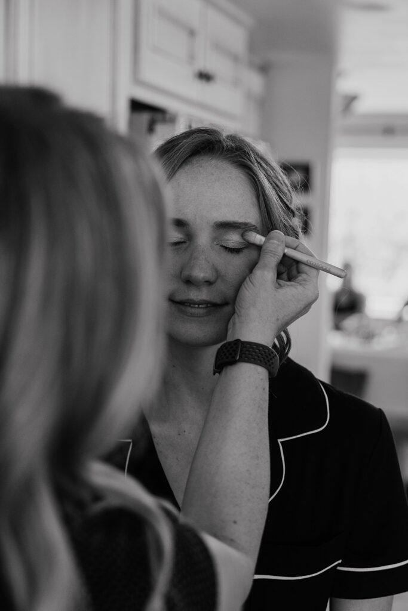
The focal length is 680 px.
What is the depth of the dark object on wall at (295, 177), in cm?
434.0
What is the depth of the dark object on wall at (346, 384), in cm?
460.2
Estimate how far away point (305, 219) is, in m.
1.295
